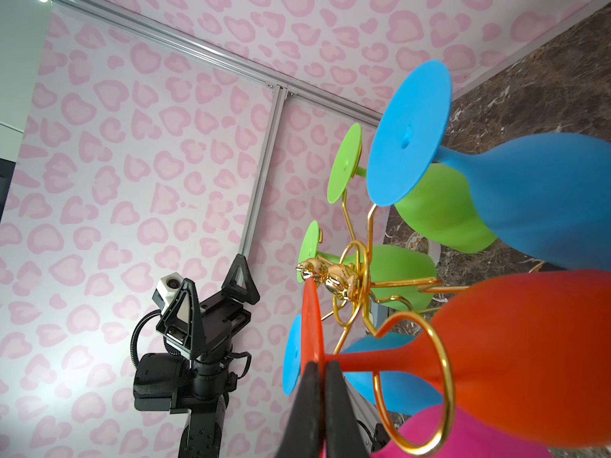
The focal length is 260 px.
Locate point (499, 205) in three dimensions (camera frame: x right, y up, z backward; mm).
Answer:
(124, 14, -157)

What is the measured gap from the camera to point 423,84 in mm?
138

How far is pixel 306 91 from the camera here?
741mm

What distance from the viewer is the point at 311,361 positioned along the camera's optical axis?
0.283 ft

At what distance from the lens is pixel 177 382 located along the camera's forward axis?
1.264ft

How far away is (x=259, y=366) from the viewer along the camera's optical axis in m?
0.755

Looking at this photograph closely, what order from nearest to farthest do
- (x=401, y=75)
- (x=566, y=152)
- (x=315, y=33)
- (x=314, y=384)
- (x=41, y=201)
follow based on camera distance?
(x=314, y=384) < (x=566, y=152) < (x=315, y=33) < (x=401, y=75) < (x=41, y=201)

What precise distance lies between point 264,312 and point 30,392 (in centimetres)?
57.0

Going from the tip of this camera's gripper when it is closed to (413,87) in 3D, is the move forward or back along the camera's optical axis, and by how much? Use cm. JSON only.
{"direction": "forward", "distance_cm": 5.3}

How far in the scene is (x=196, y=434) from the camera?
378 mm

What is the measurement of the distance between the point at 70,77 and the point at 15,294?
50.5 centimetres

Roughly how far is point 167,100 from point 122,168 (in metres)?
0.204

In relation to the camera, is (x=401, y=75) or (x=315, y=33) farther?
(x=401, y=75)

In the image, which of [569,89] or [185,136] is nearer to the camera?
[569,89]

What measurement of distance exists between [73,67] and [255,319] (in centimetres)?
75.2

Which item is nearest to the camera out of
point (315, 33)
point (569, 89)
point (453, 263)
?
point (569, 89)

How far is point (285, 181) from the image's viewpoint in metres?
0.766

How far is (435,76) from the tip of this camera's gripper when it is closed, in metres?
0.141

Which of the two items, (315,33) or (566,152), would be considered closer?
(566,152)

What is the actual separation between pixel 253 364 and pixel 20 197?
0.692 m

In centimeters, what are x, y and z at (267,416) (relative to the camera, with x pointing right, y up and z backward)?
(-11.0, -51.7, -75.9)

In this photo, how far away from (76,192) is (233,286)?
536mm

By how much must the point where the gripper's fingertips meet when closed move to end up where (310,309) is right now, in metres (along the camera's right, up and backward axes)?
(-0.002, 0.020, -0.011)

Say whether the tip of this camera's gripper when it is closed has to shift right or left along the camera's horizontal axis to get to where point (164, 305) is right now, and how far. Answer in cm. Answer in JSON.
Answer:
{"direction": "left", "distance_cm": 22.7}

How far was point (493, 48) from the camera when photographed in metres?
0.467

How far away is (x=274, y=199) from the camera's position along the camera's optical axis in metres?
0.760

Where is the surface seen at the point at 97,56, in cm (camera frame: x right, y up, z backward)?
(-51.4, 40.2, -67.1)
